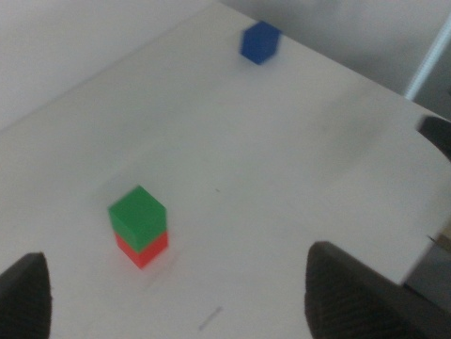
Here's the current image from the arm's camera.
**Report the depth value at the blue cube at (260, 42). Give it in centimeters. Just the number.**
76.2

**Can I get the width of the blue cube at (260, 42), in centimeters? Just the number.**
6.8

